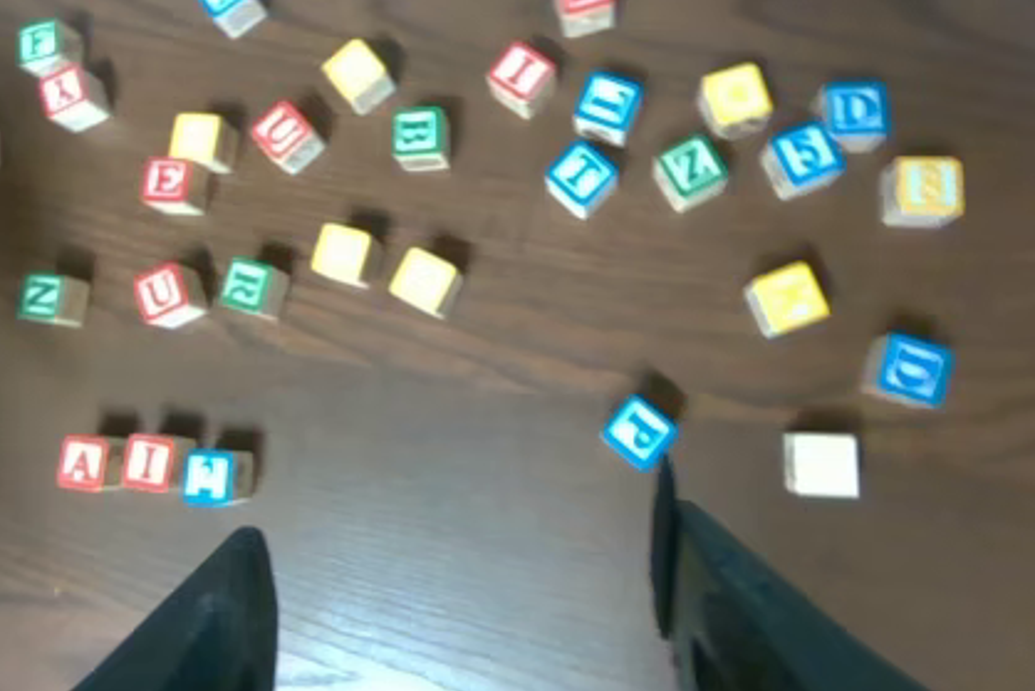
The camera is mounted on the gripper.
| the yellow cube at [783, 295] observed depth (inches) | 17.0 |
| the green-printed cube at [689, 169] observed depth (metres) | 0.453 |
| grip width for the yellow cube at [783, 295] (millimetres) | 35 |
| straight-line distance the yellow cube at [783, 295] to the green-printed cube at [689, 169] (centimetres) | 8.6 |
